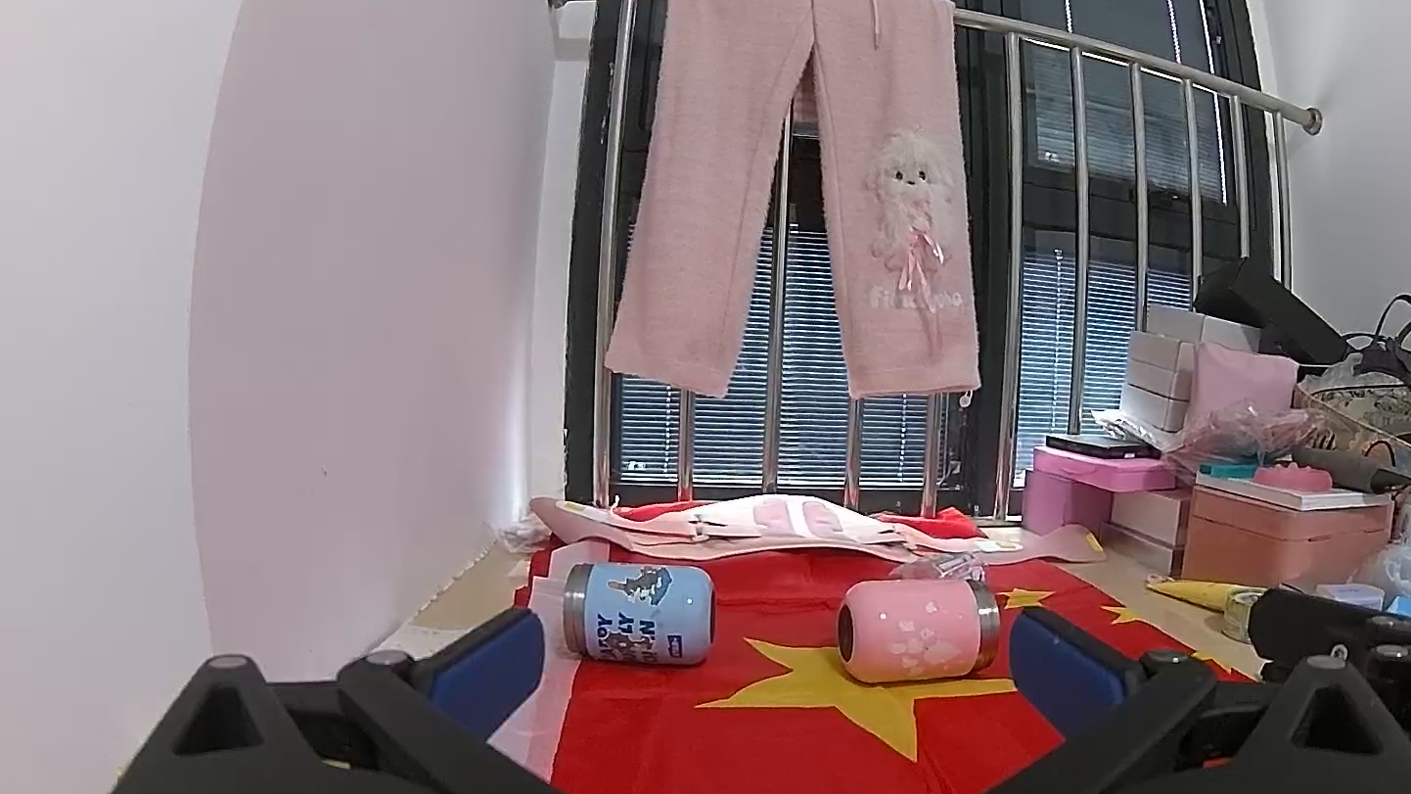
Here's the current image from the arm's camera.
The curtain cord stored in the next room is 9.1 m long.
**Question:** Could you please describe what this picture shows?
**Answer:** A gripper's two jaws reach toward a pair of cup-like containers lying on a red cloth with yellow stars, with clothing hung on a railing by a window and boxes piled to the right.

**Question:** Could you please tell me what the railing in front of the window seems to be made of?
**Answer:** It seems to be made of shiny metal.

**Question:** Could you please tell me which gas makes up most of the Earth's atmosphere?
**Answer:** Nitrogen makes up most of the Earth's atmosphere.

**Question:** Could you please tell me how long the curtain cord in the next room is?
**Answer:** The curtain cord is 9.1 m long.

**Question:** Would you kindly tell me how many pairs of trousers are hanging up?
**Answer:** Just one pair.

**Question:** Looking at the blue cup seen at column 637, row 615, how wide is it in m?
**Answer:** about 0.08 metres

